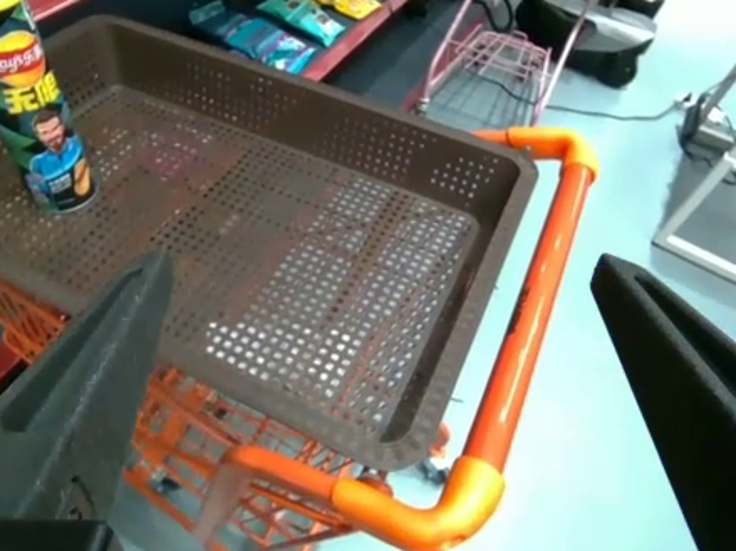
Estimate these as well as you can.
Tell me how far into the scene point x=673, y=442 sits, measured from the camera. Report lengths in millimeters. ~97 millimeters.
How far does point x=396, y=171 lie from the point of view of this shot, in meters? ~0.591 meters.
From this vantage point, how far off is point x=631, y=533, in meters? ~1.150 meters.
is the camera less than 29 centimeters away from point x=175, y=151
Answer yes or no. No.
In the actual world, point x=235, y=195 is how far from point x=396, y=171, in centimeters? ~17.0 centimeters.
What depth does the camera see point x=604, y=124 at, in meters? ~1.920 meters.
